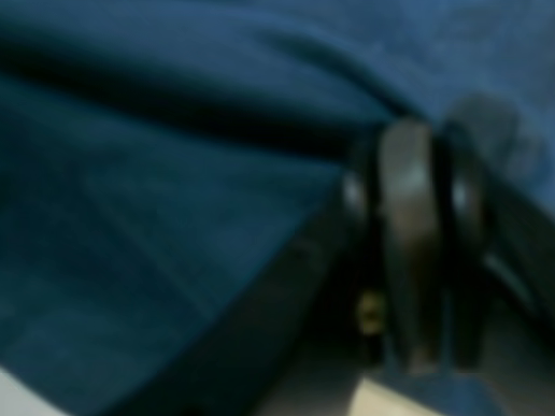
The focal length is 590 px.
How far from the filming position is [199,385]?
0.210ft

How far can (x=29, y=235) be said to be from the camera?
18.0cm

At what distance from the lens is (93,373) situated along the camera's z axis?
0.561ft

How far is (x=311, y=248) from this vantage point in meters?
0.087

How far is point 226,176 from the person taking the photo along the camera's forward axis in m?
0.159

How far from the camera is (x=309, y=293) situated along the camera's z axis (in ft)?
0.251

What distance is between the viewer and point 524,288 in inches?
2.88

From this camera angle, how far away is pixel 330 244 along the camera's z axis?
8.7cm
